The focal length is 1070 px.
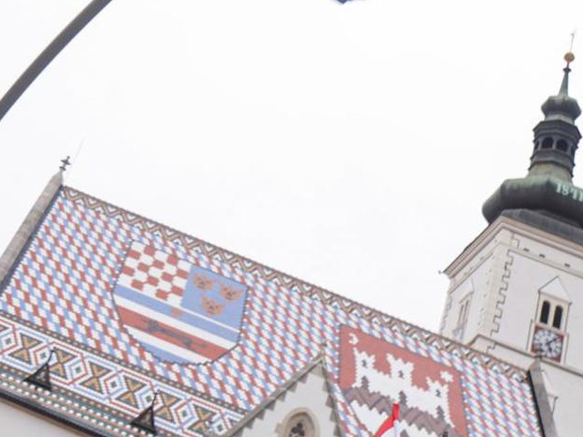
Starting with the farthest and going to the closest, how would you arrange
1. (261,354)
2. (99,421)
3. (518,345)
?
(518,345) → (261,354) → (99,421)

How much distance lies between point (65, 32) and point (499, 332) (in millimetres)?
44679

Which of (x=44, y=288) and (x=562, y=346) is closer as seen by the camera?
(x=44, y=288)

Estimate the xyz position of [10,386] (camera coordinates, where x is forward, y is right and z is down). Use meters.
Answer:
(19.80, -5.25, 3.18)

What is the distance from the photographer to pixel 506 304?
47725 mm

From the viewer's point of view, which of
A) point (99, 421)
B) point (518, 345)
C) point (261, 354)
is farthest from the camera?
point (518, 345)

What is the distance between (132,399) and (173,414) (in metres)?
0.85

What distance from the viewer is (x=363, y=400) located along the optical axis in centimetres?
2398

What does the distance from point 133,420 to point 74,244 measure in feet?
17.7

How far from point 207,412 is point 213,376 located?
1.15m

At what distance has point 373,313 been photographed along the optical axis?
1101 inches

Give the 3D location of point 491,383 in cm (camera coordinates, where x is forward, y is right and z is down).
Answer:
(2753, 472, 393)

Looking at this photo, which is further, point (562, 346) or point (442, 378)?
point (562, 346)

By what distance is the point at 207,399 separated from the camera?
72.4 ft

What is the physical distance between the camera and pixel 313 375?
21197 millimetres

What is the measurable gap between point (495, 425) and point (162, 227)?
9006 millimetres

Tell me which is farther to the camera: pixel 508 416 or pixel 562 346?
pixel 562 346

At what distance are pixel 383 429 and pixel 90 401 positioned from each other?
12403mm

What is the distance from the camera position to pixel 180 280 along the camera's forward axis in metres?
25.2

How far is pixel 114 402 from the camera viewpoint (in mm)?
20746

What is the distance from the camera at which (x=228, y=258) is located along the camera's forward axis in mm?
27157

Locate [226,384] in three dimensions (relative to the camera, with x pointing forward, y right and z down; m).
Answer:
(22.71, -1.39, 3.46)

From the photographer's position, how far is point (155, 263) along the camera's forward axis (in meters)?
25.3
